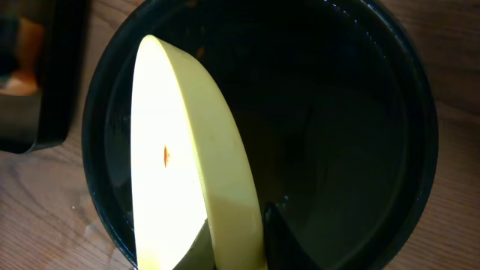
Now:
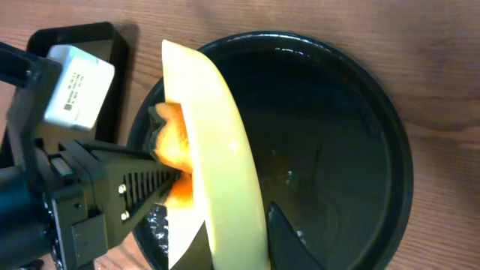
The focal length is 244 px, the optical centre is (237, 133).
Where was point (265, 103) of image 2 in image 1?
[264, 61]
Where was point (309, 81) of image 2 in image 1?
[323, 36]
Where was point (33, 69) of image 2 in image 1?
moved
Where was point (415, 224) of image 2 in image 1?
[424, 222]
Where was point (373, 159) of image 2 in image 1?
[388, 143]
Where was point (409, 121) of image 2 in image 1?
[441, 99]
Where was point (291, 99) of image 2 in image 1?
[297, 58]
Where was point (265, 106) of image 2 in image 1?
[264, 65]
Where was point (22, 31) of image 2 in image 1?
out of view
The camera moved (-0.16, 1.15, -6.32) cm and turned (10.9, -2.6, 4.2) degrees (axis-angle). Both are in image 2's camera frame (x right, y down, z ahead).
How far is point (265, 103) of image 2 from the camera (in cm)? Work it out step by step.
Match in image 1: (264, 61)
Lens distortion: small
With the camera's turn undone = (264, 61) rotated by (-10.9, 2.6, -4.2) degrees = (271, 107)
Parallax in x = 271 - 265 = 6 px, too small to triangulate
Estimated depth ~ 33.2 cm
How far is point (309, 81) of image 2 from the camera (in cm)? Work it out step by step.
Match in image 1: (323, 36)
Lens distortion: small
With the camera's turn undone = (323, 36) rotated by (-10.9, 2.6, -4.2) degrees = (325, 79)
Parallax in x = 325 - 309 = 16 px
Pixels from centre = 325 - 237 = 88 px
Depth = (focal length * move right - pixels from centre * move ahead) / parallax = (244 * (-0.16) - 88 * (-6.32)) / 16 = (-39.04 - (-556.16)) / 16 = 517.12 / 16 = 32.3 cm
